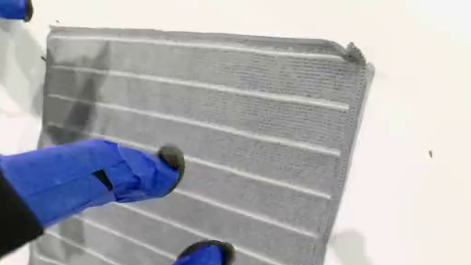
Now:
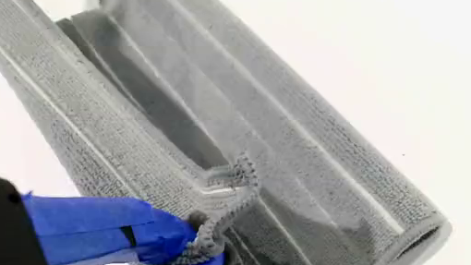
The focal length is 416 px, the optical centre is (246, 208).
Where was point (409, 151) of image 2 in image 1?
out of view
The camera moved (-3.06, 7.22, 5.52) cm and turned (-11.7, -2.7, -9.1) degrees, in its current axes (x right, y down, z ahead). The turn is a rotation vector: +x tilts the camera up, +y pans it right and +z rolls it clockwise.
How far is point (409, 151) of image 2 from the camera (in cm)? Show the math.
Same point in image 1: out of view, so can't triangulate
Estimated depth ≈ 20.1 cm
